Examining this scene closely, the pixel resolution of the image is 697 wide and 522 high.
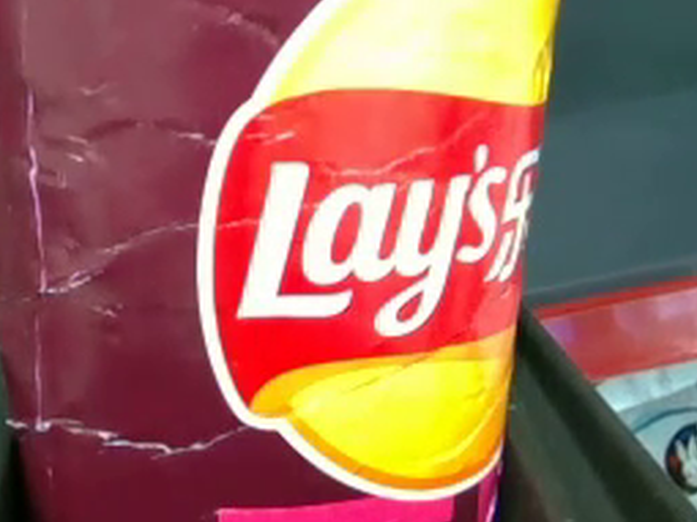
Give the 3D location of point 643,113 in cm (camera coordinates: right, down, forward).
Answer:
(15.4, -7.8, 51.7)

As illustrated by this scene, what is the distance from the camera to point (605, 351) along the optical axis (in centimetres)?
39.8

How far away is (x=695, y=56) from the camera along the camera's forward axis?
567 mm

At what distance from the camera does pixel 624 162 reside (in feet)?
1.572

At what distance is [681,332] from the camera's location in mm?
405

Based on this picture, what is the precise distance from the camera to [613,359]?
0.400 m

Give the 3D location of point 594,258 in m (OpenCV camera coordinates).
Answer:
(0.105, 0.000, 0.419)

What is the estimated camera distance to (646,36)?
59.1 centimetres

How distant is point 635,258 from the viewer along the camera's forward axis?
41.7 centimetres

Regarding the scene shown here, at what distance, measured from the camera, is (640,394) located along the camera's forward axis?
2.684 feet

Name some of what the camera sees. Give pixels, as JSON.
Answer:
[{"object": "maroon chip can", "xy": [282, 209]}]
